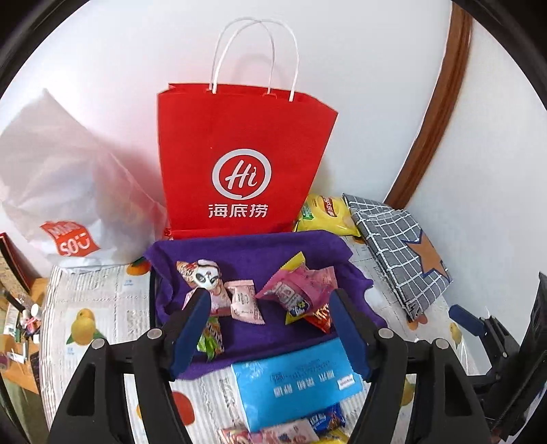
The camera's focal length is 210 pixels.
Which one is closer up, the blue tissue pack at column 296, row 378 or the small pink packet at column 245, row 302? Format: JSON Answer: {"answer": "blue tissue pack"}
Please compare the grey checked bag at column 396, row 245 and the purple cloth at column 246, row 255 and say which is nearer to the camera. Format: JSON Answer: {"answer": "purple cloth"}
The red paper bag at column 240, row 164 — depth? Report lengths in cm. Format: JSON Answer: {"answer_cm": 26.7}
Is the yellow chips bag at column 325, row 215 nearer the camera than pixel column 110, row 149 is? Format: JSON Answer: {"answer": false}
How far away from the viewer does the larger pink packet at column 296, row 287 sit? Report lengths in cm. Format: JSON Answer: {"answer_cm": 28.4}
